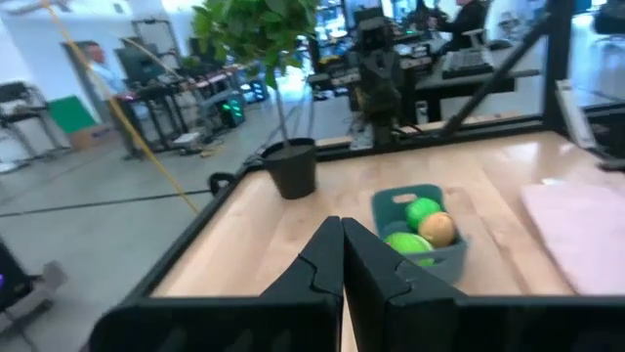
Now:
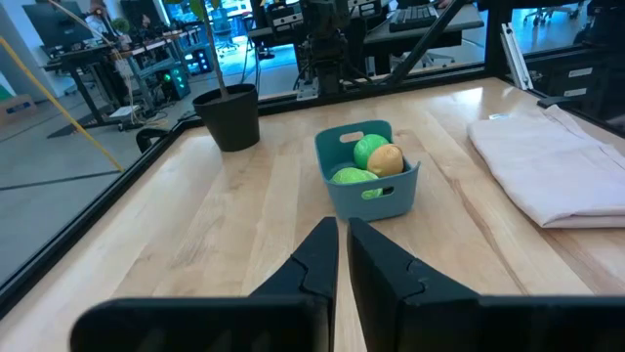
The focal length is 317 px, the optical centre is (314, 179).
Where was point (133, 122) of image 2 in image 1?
[193, 148]
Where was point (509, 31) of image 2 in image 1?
[565, 88]
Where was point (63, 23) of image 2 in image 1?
[144, 63]
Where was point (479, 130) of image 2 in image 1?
[533, 197]
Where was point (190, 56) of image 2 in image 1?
[247, 86]
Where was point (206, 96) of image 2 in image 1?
[271, 148]
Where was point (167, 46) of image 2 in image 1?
[227, 78]
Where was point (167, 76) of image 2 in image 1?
[225, 106]
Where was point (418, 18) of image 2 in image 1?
[471, 65]
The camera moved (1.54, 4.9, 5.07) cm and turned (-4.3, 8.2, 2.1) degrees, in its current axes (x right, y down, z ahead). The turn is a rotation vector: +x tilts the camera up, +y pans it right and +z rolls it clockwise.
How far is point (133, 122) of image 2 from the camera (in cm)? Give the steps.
Match in image 1: (193, 148)
Lens distortion: small
Corrected for the turn = (193, 148) rotated by (4.3, -8.2, -2.1) degrees = (134, 126)
Parallax in y = 126 - 122 = 4 px, too small to triangulate
Estimated depth ≈ 384.0 cm
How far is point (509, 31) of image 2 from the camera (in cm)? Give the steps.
Match in image 1: (565, 88)
Lens distortion: small
Corrected for the turn = (565, 88) rotated by (4.3, -8.2, -2.1) degrees = (500, 64)
Parallax in y = 64 - 31 = 33 px
Pixels from centre = 64 - 179 = -115 px
Depth = (focal length × move down - pixels from centre × move ahead) / parallax = (317 × 4.9 - (-115) × 5.07) / 33 = (1553.3 - (-583.05)) / 33 = 2136.35 / 33 = 64.7 cm
